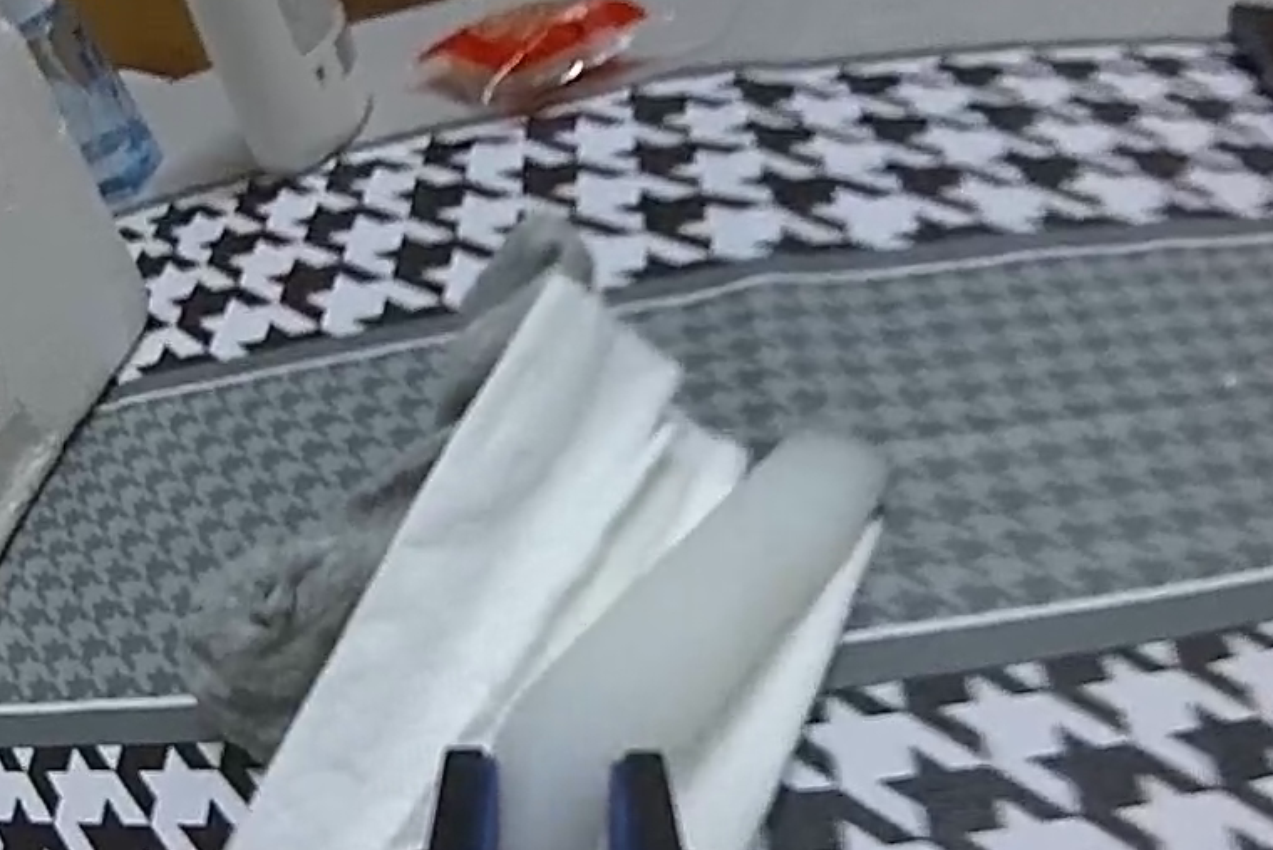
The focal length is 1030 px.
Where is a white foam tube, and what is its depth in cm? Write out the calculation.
Location: (711, 612)
Edge pixels: (611, 606), (727, 707)
Size in pixels = sqrt((727 - 611)^2 + (707 - 606)^2) = 154 px
Physical size: about 2.3 cm
Distance from the camera = focal length * physical size / size in pixels = 1030 * 2.3 / 154 = 15.4 cm
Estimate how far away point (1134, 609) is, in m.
0.157
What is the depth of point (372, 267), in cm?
29.1
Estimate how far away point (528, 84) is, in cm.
33.5
